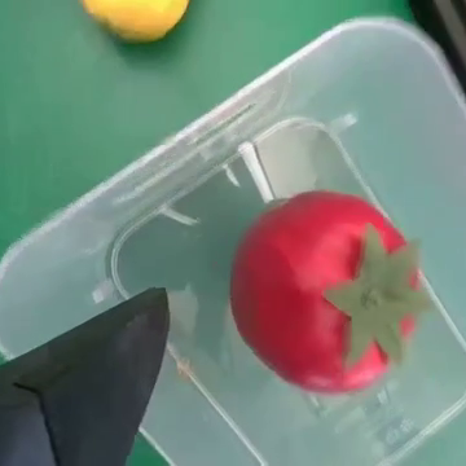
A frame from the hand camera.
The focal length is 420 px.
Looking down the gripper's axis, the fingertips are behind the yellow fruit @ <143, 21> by 7 centimetres.
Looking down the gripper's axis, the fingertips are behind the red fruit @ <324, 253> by 2 centimetres.
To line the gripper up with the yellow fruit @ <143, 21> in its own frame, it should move 6 centimetres to the left and 7 centimetres up.
